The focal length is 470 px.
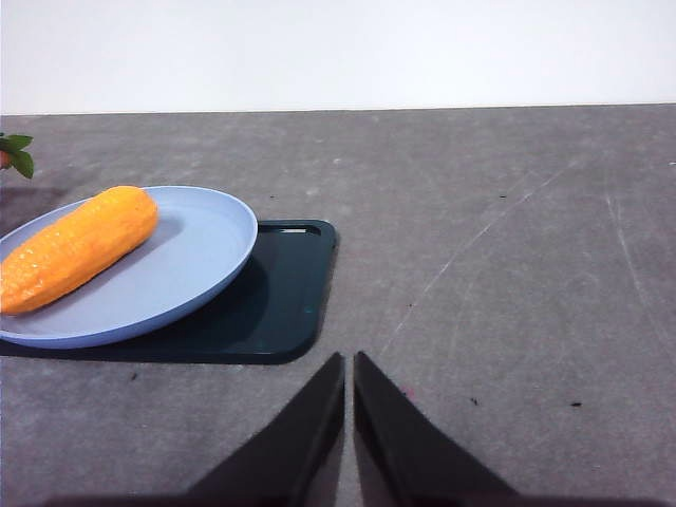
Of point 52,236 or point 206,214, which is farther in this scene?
point 206,214

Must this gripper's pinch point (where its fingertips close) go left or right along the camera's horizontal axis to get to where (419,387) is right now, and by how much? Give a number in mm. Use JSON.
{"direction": "right", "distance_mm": 40}

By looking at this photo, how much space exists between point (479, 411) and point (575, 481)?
0.172 feet

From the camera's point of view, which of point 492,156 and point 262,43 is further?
point 262,43

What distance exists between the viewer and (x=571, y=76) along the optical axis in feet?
2.151

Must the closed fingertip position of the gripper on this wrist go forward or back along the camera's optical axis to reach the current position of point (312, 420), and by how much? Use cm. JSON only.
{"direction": "back", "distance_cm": 3.8}

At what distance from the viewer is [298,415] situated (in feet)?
0.284

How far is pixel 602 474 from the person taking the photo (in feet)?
0.721

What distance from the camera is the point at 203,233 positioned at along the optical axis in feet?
1.295

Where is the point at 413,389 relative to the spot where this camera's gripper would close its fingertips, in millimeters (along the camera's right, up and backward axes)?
(36, -47, -143)

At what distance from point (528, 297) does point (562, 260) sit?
5.8cm

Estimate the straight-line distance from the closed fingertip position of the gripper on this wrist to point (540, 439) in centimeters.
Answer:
16.1

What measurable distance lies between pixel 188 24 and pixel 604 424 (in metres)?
0.670

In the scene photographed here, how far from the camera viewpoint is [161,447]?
243mm

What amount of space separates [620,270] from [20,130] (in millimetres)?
780

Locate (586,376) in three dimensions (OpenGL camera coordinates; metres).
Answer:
(0.135, -0.070, -0.269)

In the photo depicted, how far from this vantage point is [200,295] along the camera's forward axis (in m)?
0.291

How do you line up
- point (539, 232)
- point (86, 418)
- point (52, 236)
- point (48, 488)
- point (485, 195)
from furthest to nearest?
point (485, 195) > point (539, 232) > point (52, 236) > point (86, 418) > point (48, 488)

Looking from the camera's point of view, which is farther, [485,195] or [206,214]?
[485,195]

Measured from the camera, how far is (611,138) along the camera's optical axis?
566 millimetres

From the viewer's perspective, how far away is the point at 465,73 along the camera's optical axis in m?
0.663

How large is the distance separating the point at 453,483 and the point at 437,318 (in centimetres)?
25.1

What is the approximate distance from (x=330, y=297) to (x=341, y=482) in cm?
13.8

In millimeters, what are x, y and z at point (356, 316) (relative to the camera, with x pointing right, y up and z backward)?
(7, -43, -319)

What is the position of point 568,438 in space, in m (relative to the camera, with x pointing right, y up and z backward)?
(0.110, -0.092, -0.236)

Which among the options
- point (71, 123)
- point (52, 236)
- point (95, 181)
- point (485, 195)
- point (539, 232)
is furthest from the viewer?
point (71, 123)

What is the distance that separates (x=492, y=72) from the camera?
660 mm
